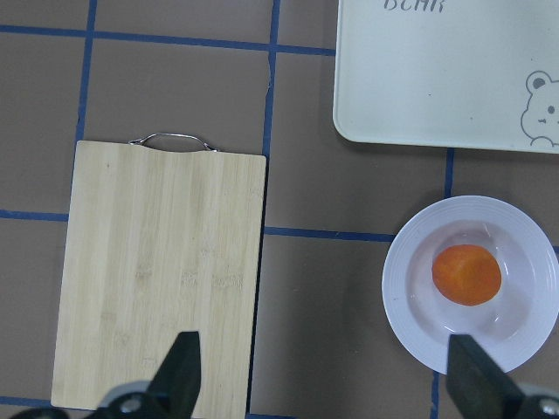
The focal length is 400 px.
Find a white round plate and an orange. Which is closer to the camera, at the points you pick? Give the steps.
White round plate: at (511, 325), depth ≈ 50.9 cm
Orange: at (466, 272), depth ≈ 45.6 cm
Depths: 45.6 < 50.9
Answer: orange
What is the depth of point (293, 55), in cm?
53.0
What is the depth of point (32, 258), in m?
0.517
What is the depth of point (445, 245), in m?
0.514
